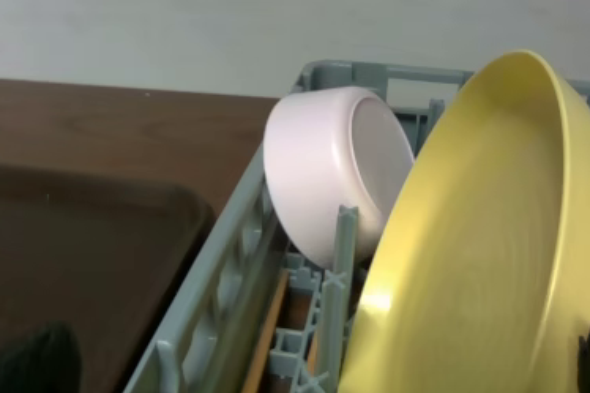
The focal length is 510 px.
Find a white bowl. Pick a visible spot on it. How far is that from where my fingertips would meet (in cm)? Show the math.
Where the fingertips would meet: pixel (320, 361), depth ≈ 9.5 cm
White bowl: pixel (338, 157), depth ≈ 27.9 cm
Forward = object depth - fingertip depth = 27.9 - 9.5 = 18.4 cm
Right of the fingertips ≈ 0.9 cm
Down from the fingertips ≈ -4.3 cm
Total distance = √(forward² + right² + down²) = √(18.4² + 0.9² + (-4.3)²) = 18.9 cm
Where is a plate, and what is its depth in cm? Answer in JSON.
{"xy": [489, 280], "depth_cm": 20.6}
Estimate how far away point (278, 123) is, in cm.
29.8
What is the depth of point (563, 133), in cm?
12.5
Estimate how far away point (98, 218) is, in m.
0.400
